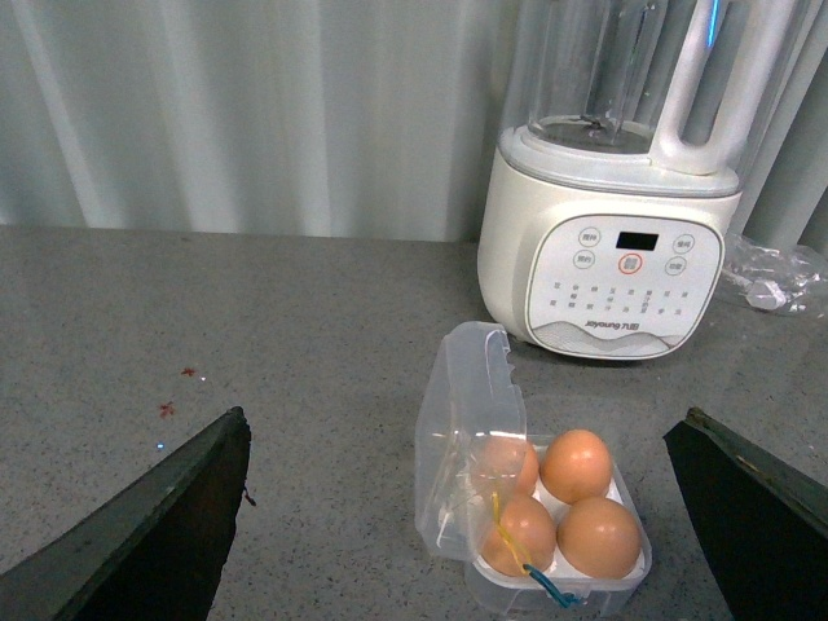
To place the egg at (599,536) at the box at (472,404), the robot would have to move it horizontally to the left in the image.
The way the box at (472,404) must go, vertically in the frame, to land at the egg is down.
